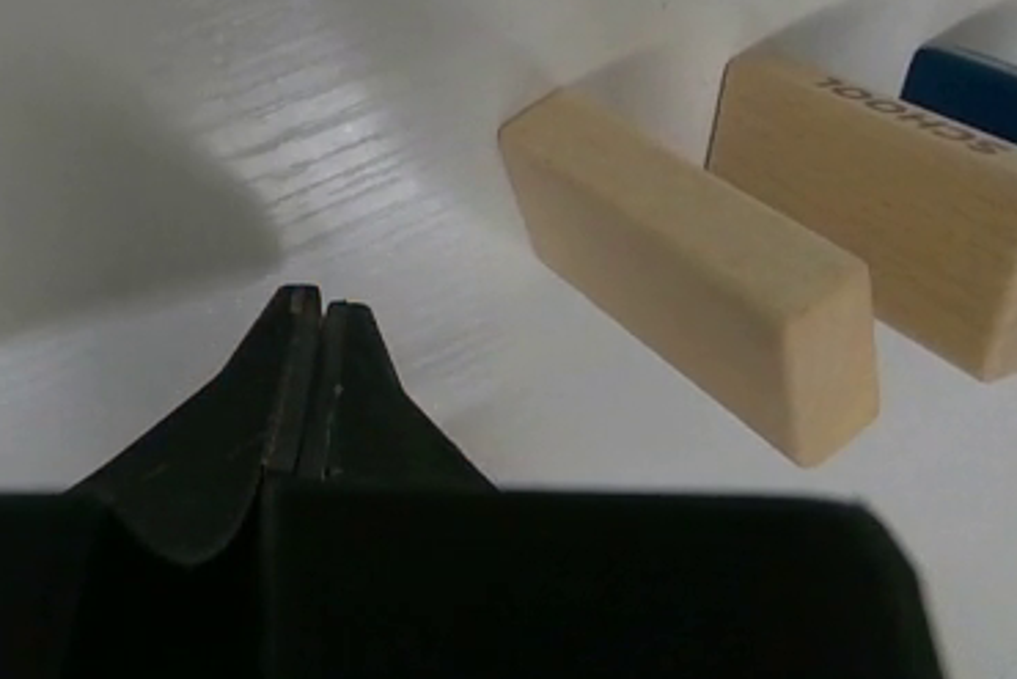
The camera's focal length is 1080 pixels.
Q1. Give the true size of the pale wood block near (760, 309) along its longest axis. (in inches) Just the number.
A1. 2.5

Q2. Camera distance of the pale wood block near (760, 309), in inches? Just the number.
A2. 5.0

